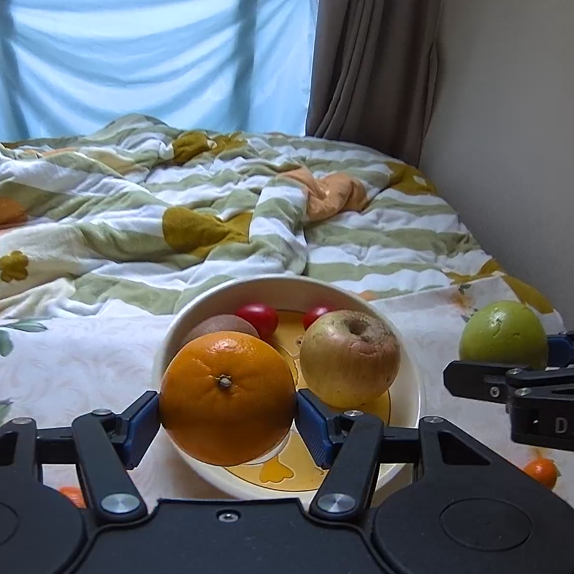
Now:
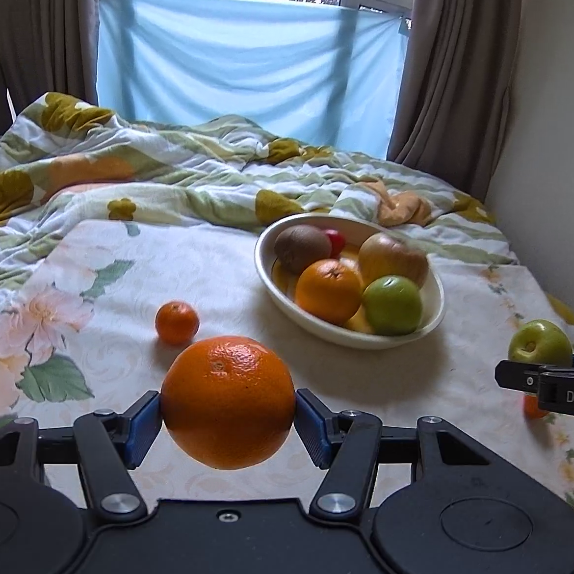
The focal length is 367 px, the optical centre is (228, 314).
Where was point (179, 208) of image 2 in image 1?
[76, 250]
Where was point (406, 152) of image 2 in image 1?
[327, 124]
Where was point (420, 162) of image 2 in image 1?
[343, 131]
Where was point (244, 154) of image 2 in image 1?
[146, 160]
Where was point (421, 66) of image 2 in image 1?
[335, 29]
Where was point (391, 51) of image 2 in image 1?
[300, 16]
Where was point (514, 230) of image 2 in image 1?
[456, 193]
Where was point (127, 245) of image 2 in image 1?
[0, 372]
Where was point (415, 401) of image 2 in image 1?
hidden
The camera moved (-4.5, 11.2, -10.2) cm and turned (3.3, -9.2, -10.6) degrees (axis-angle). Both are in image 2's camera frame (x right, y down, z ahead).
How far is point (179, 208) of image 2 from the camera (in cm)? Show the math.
Same point in image 1: (76, 250)
Lens distortion: too large to triangulate
Depth by eye ≈ 77.9 cm
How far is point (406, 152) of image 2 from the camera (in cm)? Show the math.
Same point in image 1: (327, 124)
Lens distortion: too large to triangulate
Depth by eye ≈ 125.5 cm
